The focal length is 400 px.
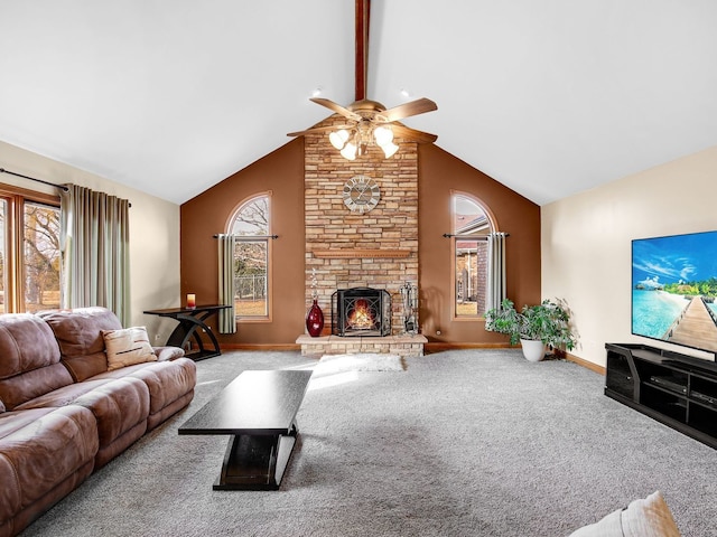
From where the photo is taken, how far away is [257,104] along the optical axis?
4.47 metres

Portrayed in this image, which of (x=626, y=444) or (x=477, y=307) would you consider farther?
(x=477, y=307)

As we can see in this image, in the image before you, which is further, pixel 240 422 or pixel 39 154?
pixel 39 154

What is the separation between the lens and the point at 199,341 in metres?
5.50

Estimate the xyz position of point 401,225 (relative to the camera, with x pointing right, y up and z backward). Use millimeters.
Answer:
(647, 647, -5969)

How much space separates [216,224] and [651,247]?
5.36 m

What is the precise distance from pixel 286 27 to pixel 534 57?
2123 mm

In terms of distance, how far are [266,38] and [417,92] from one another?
184 centimetres

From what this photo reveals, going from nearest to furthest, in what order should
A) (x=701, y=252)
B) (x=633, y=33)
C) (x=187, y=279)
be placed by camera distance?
(x=633, y=33), (x=701, y=252), (x=187, y=279)

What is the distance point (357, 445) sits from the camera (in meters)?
2.71

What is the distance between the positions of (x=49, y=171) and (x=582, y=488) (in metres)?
4.71

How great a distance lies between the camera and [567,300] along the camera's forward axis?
209 inches

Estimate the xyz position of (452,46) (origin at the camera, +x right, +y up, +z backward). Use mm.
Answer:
(840, 1997, -3572)

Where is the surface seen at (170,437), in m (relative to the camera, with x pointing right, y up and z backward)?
(-1.34, -1.21, -2.83)

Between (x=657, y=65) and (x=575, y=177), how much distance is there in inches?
80.0

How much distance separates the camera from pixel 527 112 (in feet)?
13.0

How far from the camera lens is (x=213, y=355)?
5.40 metres

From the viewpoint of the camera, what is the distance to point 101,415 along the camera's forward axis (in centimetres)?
229

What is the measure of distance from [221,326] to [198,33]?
3.85 metres

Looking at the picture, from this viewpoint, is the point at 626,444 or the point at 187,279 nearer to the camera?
the point at 626,444

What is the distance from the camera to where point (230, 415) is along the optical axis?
2.22m

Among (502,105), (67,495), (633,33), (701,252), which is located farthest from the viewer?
(502,105)

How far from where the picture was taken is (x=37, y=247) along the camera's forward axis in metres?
3.56
